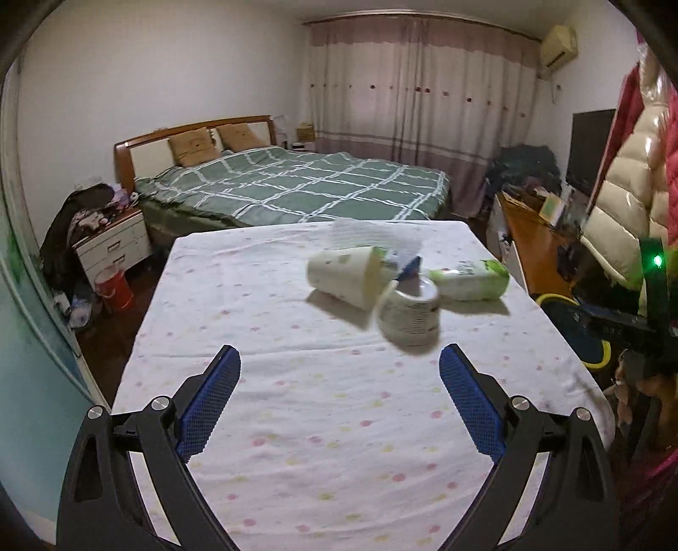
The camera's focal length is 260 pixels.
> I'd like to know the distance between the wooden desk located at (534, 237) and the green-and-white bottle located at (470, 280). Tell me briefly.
I'd say 1.18 meters.
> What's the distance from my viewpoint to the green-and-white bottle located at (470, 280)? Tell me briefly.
Somewhere near 0.34 meters.
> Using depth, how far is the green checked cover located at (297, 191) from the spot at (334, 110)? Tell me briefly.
Around 2.31 meters.
